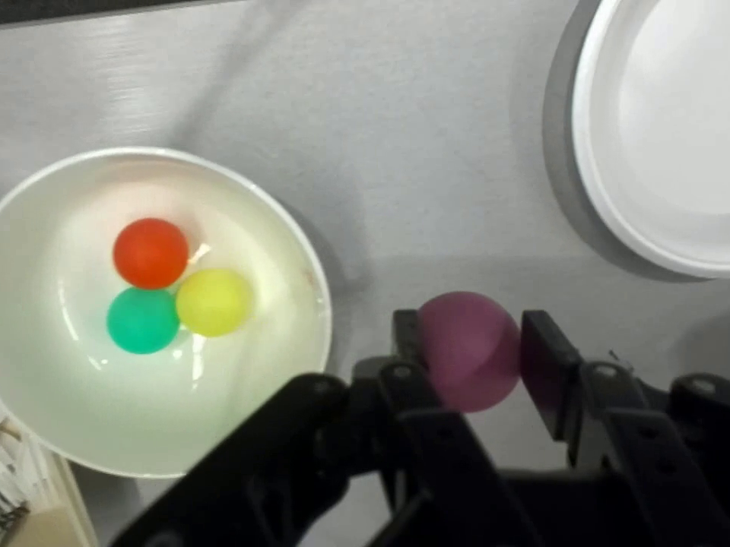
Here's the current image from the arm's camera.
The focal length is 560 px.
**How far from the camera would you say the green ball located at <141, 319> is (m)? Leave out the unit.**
0.312

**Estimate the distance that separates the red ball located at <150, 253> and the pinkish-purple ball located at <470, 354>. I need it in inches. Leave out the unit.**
8.0

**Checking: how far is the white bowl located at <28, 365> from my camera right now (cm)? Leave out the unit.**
30.5

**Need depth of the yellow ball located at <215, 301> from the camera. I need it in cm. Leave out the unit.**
31.7

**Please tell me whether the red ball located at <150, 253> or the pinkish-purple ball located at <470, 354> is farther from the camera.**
red ball

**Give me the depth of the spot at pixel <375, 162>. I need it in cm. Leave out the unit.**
33.4

